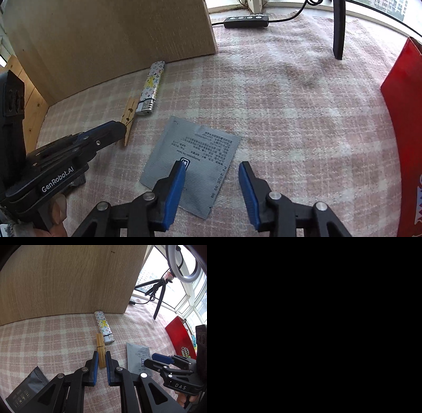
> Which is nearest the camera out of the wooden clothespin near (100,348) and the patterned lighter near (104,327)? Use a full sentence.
Of the wooden clothespin near (100,348) and the patterned lighter near (104,327), the one in front from the camera's view is the wooden clothespin.
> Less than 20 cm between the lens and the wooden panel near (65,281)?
Yes
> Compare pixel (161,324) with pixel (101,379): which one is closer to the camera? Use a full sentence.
Between pixel (161,324) and pixel (101,379), the one more in the foreground is pixel (101,379).
